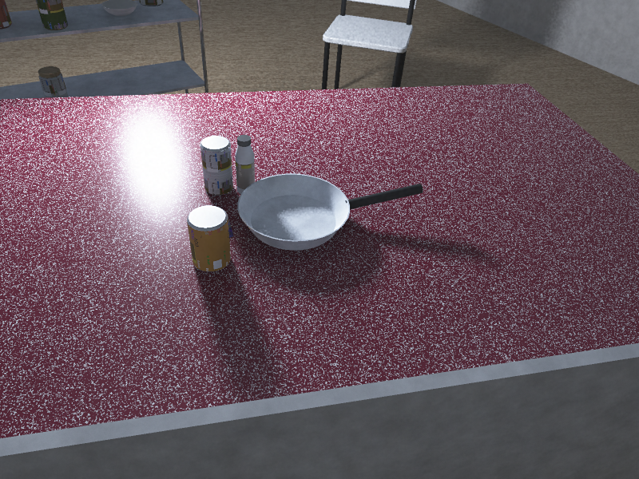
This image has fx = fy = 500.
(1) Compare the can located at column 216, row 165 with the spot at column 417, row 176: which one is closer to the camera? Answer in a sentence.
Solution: The can located at column 216, row 165 is in front.
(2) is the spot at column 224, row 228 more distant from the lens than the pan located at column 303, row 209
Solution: Nope
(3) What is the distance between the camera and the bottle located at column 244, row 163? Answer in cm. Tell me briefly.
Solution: Roughly 110.6 cm.
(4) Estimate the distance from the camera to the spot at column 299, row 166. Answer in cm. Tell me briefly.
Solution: Roughly 126.7 cm.
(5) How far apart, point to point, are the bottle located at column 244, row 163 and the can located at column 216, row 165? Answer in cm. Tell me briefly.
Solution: Estimated: 6.1 cm.
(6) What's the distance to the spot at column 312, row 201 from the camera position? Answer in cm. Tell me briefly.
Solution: Depth: 115.0 cm.
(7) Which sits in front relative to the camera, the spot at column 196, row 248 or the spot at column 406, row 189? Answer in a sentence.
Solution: It's the spot at column 196, row 248.
